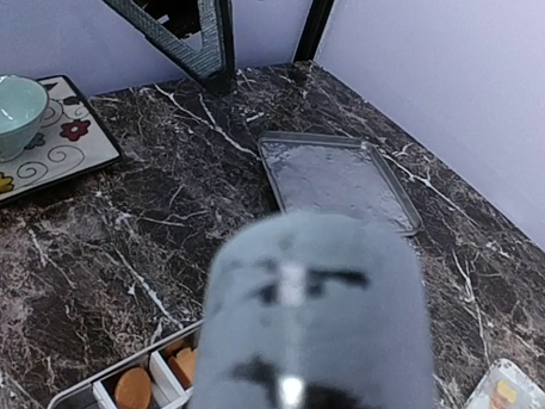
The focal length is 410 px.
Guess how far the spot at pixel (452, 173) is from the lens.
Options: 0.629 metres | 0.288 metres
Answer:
0.629 metres
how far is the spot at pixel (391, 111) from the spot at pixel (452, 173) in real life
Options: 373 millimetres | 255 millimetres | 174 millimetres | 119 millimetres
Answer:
174 millimetres
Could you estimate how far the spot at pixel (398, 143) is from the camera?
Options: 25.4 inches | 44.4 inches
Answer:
25.4 inches
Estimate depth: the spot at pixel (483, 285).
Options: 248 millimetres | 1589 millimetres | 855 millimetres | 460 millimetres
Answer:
460 millimetres
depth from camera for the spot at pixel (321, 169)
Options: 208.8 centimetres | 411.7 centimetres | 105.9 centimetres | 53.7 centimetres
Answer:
53.7 centimetres
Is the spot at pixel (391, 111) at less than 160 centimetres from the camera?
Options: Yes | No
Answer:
Yes
